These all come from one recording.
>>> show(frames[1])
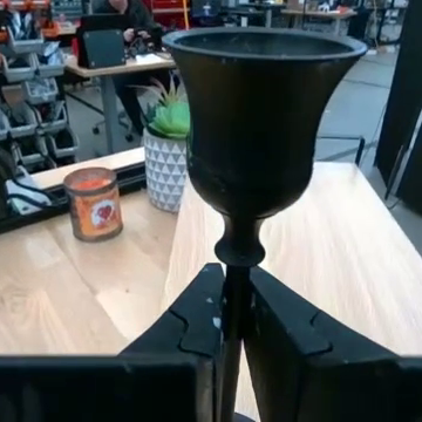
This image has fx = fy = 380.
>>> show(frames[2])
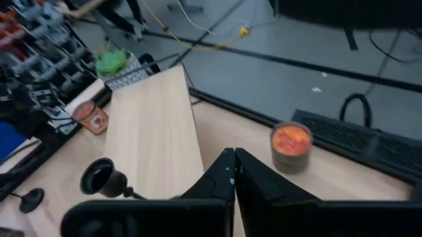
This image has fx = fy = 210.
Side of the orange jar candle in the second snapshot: right.
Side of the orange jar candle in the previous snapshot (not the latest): left.
